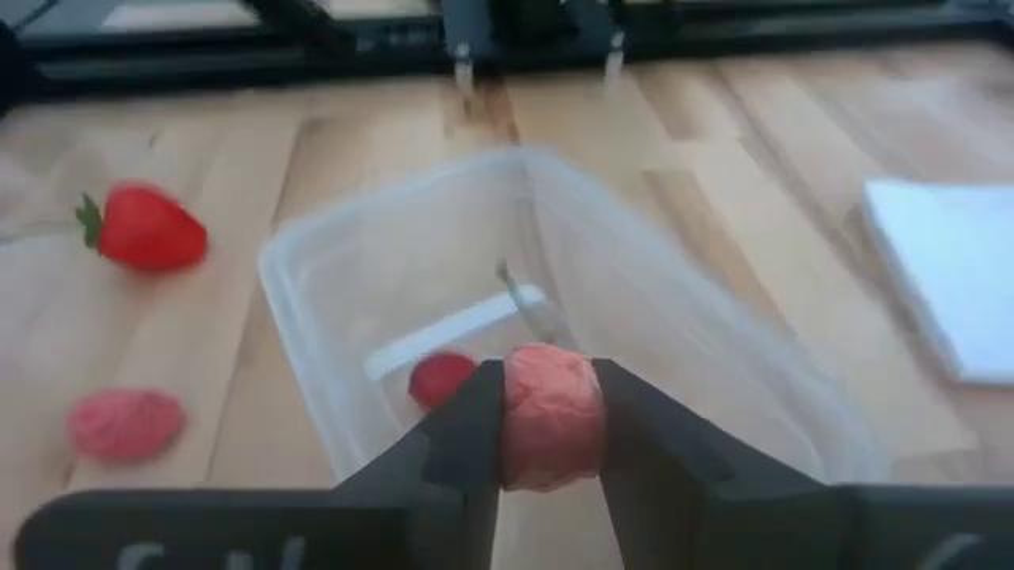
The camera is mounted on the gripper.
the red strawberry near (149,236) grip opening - 3.7 centimeters.
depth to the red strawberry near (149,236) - 22.9 centimeters.
